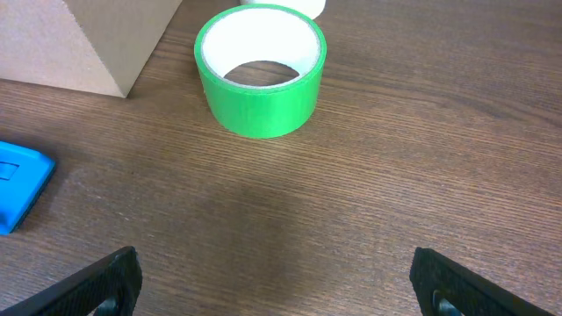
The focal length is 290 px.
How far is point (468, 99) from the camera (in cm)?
23.9
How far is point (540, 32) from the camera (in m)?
0.283
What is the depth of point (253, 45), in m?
0.236
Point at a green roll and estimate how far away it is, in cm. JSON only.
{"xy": [258, 32], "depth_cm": 22.4}
